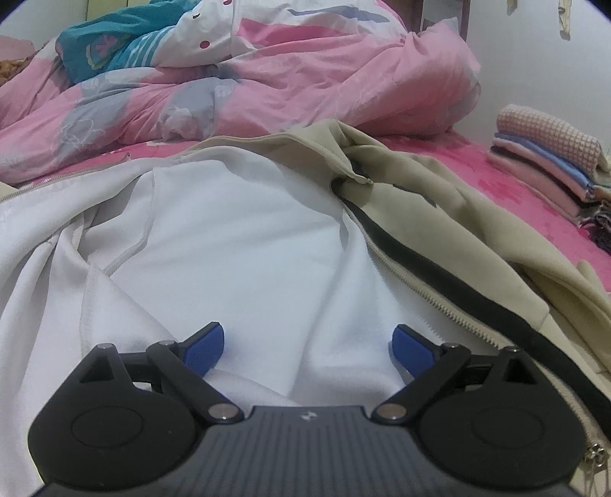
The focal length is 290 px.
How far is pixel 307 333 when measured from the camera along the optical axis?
0.500ft

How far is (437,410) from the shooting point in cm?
5.8

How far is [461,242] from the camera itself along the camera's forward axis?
161 millimetres

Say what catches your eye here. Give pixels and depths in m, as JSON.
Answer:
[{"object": "bed", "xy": [508, 183], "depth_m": 0.485}, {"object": "jacket", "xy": [236, 244], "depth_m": 0.216}]

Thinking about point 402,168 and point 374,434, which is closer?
point 374,434

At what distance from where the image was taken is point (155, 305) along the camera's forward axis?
0.159 metres

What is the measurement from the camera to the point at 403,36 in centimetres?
50.4

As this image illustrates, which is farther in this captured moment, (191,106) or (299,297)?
(191,106)

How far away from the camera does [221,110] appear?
434mm

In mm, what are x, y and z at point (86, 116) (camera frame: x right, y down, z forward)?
(-407, -269, 353)

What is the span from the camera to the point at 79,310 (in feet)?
0.421

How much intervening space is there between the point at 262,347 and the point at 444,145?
0.695m

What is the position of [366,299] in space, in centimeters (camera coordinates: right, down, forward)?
(3.5, 2.2, 16.7)

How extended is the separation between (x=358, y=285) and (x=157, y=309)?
125 millimetres

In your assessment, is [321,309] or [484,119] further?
[484,119]

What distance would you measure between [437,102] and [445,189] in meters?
0.381

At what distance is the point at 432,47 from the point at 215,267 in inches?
22.71

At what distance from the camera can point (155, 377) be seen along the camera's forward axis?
8.1cm
